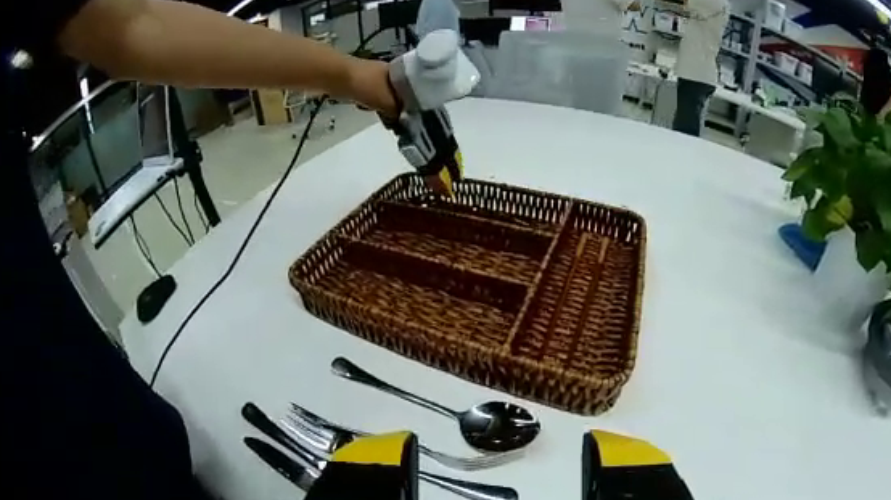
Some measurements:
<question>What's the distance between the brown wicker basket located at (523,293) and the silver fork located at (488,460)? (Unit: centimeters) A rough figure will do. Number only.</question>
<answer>15</answer>
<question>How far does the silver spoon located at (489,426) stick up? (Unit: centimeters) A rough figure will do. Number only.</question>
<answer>3</answer>
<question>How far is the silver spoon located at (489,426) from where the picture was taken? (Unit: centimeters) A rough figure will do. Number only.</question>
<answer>24</answer>
